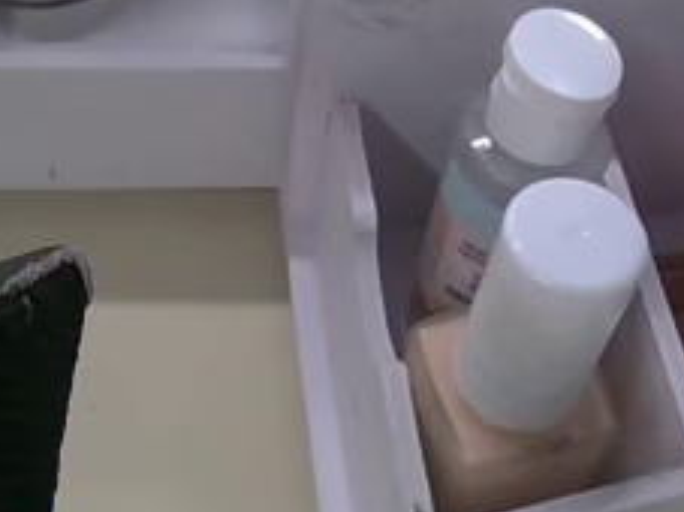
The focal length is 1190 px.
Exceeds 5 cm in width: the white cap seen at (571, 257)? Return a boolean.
False
